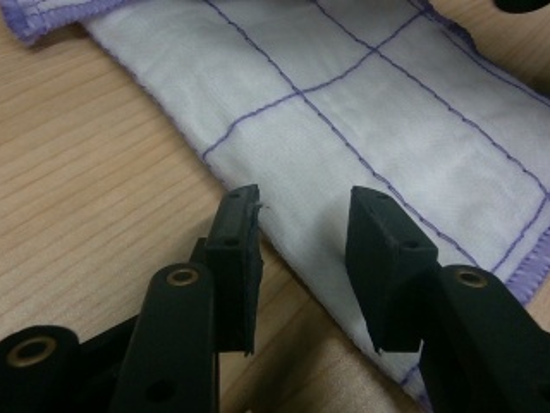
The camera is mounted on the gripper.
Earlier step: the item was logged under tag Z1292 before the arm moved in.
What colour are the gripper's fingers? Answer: Black
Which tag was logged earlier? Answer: Tag Z1292
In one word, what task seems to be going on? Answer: Grasping
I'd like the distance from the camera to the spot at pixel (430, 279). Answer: 70 millimetres.
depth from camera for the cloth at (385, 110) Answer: 142 millimetres.
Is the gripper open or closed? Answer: It is open
